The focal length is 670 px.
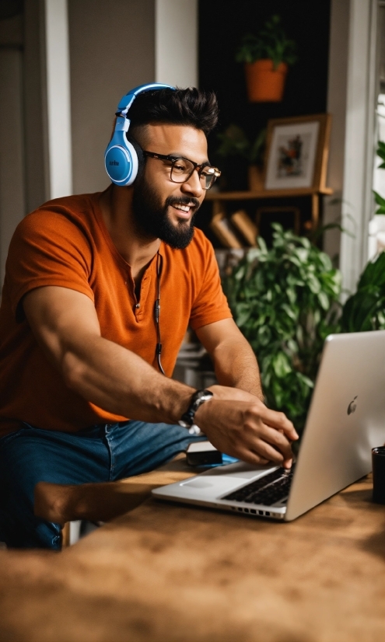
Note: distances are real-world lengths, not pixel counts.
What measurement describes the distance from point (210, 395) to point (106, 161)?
2.60 ft

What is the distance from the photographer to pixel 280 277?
10.7ft

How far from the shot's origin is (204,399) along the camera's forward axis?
1182mm

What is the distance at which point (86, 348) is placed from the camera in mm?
1360

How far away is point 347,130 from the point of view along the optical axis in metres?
3.41

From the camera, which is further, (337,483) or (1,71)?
(1,71)

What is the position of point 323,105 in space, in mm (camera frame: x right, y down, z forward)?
(744, -1221, 3766)

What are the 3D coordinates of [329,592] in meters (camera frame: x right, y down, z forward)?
(0.15, 0.30, 0.74)

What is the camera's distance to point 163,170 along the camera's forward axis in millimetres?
1756

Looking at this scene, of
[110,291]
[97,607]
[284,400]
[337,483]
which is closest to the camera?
[97,607]

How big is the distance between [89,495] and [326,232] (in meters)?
2.62

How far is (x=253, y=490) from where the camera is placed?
1.10 metres

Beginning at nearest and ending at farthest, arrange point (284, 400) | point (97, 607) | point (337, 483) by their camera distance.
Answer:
1. point (97, 607)
2. point (337, 483)
3. point (284, 400)

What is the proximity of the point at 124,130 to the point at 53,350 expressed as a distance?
0.63m

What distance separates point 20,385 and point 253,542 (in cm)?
98

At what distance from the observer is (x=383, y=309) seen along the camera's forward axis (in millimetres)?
2969

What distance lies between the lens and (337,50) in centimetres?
345

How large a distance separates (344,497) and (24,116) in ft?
10.2

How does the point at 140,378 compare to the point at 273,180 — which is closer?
the point at 140,378

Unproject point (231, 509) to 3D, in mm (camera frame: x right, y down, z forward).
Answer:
(60, 290, 1022)

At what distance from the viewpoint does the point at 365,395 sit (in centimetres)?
112

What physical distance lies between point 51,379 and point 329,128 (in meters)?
2.39

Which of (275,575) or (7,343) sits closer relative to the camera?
(275,575)
